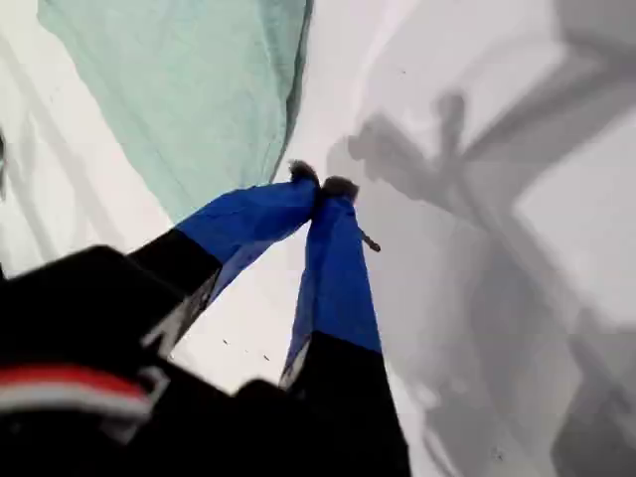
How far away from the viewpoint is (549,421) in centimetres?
14.1

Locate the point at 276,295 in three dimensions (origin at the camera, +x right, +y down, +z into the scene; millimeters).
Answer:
(-17, 26, 220)

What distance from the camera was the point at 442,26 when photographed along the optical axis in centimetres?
13.9

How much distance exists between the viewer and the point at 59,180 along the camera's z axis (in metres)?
0.39

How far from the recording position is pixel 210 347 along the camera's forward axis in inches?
10.83

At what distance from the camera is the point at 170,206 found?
10.47 inches

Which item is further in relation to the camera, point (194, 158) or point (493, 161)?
point (194, 158)

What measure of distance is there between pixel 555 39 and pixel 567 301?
0.07 meters

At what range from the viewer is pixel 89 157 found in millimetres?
332

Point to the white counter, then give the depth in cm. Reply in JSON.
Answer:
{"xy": [478, 299], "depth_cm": 14.9}

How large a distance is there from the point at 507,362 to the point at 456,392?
0.02m

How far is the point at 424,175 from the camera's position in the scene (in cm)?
15.3

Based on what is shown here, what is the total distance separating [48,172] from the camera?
0.40 m

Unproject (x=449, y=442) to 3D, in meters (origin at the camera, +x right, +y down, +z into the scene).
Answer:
(0.046, 0.070, 0.167)

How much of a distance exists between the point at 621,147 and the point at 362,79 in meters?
0.08

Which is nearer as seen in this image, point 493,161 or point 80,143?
point 493,161

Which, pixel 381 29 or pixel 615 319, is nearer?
pixel 615 319

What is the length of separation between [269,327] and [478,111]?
0.14m
